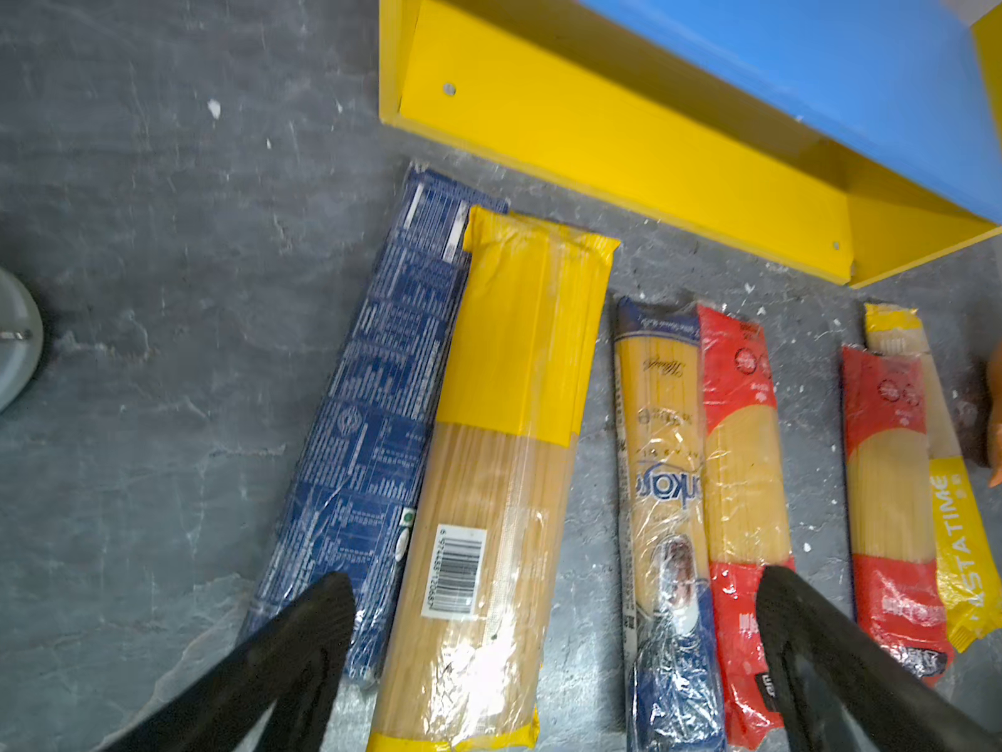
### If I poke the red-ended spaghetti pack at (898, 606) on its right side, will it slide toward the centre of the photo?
yes

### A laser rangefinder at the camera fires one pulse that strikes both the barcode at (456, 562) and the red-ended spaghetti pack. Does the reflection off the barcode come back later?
no

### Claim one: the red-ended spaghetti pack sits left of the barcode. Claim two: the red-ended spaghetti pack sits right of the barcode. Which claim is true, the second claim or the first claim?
the second claim

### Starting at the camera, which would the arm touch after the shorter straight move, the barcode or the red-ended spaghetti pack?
the barcode

